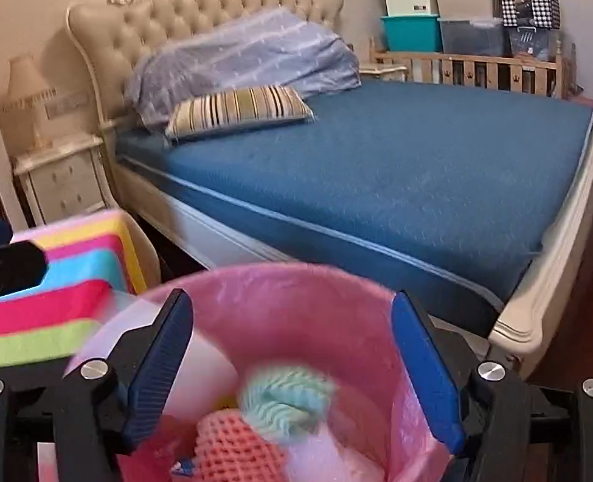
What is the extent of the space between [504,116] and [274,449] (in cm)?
140.6

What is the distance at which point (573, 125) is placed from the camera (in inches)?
43.04

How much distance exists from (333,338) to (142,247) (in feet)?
1.15

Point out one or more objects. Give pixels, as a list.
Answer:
- green zigzag cloth (288, 401)
- orange foam net (236, 462)

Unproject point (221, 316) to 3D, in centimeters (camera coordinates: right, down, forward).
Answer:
(-6.4, 6.5, 31.6)

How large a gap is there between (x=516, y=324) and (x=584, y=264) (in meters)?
1.28

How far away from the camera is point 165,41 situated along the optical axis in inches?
71.84

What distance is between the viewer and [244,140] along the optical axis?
122.4 cm

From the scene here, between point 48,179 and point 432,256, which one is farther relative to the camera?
point 48,179

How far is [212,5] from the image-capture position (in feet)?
6.32

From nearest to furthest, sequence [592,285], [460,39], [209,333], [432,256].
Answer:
[209,333] → [432,256] → [592,285] → [460,39]

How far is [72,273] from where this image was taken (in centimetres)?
35.0

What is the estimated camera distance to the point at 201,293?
11.85 inches

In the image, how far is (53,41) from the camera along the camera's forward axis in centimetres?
149.6

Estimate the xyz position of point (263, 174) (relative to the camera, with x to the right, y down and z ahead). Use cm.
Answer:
(-8.4, -16.7, 93.2)

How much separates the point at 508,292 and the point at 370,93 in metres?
1.51

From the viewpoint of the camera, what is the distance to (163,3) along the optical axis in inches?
68.35

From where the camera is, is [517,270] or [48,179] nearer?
[517,270]
